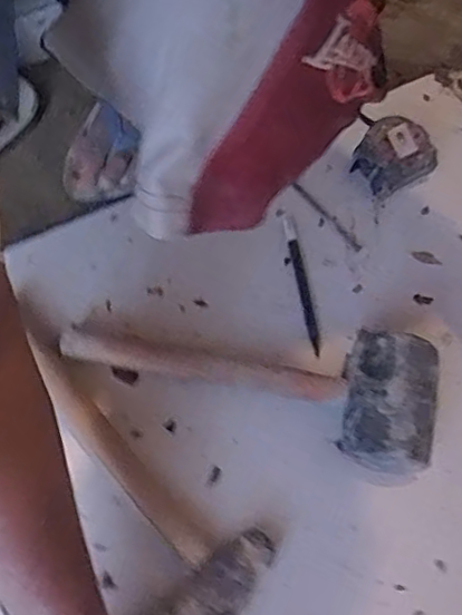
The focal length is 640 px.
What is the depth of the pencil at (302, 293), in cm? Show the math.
Edge pixels: (284, 211), (319, 357)
Real size parallel to the image plane ≈ 13.9 cm
Size in the image = √((319 − 284)² + (357 − 211)²) = 150 px
Distance from the camera = focal length × real size / size in the image = 640 × 13.9 / 150 = 59.3 cm
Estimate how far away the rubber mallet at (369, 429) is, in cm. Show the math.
Edge pixels: (59, 351), (439, 389)
Real size parallel to the image plane ≈ 31.3 cm
Size in the image = √((439 − 59)² + (389 − 351)²) = 382 px
Distance from the camera = focal length × real size / size in the image = 640 × 31.3 / 382 = 52.4 cm
